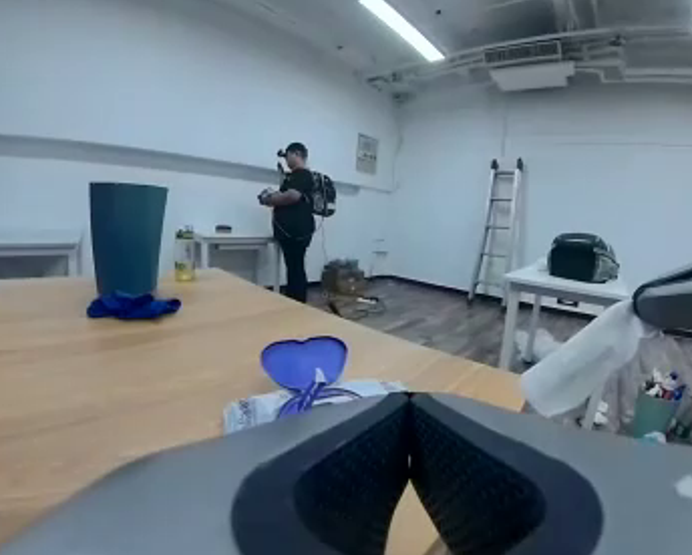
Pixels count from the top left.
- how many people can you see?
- There is one person in view.
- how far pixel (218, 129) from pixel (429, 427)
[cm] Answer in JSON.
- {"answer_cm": 338.0}
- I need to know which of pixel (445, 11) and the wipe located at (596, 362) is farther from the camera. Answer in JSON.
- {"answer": "pixel (445, 11)"}
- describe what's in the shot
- A gripper is over a wooden table holding a dark teal bin, a blue cloth, a bottle and a purple heart-shaped item, in a white-walled room with a person wearing a backpack, a ladder and a white table with a dark bag on it.
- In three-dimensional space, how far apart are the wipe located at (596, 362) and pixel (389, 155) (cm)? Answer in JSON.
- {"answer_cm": 484.4}
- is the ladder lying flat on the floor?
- No, it's standing upright.
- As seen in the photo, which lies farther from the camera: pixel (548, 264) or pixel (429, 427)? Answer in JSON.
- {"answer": "pixel (548, 264)"}
